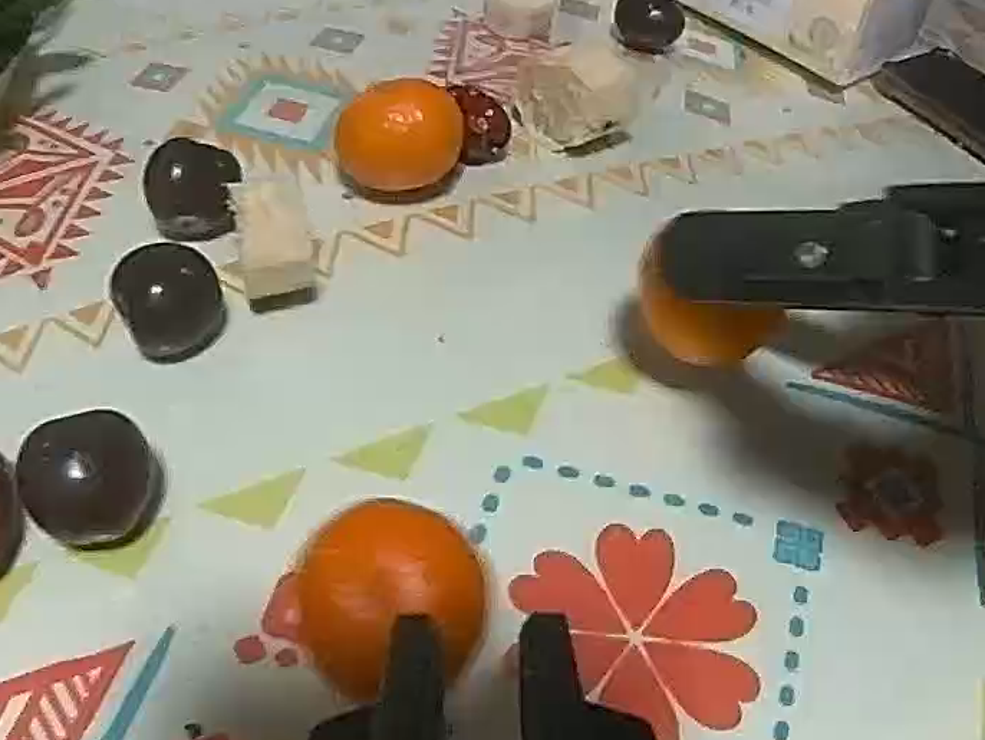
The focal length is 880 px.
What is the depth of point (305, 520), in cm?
18.0
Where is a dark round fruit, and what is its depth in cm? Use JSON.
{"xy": [88, 470], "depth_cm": 15.7}
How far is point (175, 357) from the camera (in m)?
0.204
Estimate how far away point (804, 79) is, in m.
0.347
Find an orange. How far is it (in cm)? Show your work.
Location: (384, 562)
Edges: (298, 617), (482, 571)
Size in pixels = sqrt((482 - 298)^2 + (617 - 571)^2) = 190 px
True size: about 3.3 cm
Distance = focal length * true size / size in pixels = 880 * 3.3 / 190 = 15.3 cm
